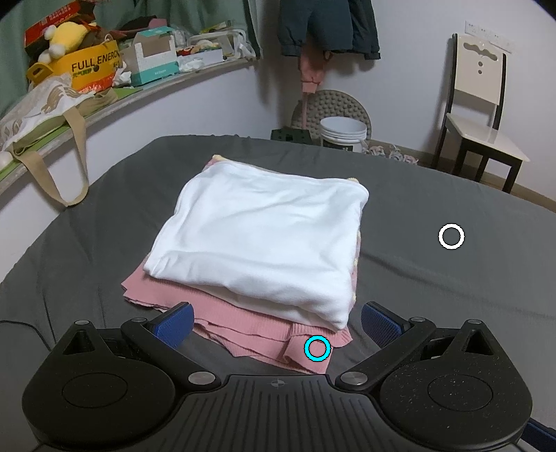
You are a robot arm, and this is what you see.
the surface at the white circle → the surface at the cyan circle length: 10.6 in
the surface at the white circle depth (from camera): 12.9 in
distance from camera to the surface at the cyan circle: 8.8 in
